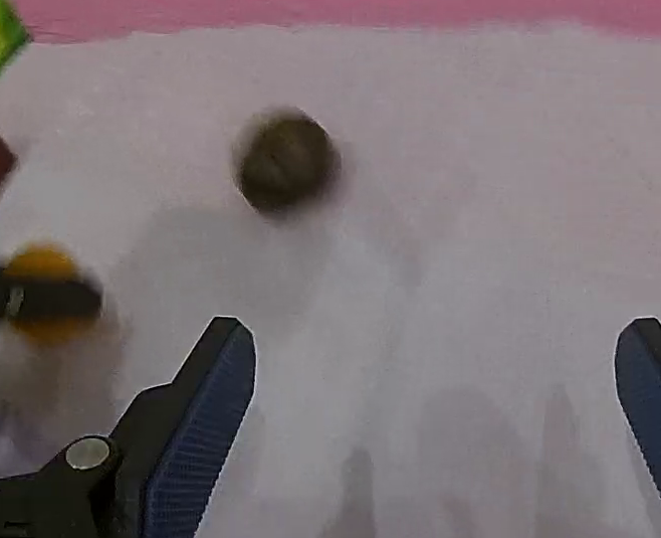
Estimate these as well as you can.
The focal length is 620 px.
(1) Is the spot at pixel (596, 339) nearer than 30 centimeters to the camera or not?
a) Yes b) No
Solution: a
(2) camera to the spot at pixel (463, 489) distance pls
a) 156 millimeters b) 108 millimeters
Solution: a
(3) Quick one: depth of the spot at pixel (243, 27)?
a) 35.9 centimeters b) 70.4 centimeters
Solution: a
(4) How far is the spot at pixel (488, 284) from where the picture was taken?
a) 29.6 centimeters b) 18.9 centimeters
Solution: b
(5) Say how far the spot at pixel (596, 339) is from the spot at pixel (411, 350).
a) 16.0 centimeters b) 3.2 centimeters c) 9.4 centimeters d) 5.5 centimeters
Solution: d
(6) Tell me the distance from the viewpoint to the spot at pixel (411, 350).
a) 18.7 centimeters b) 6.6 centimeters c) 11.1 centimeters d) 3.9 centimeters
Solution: a
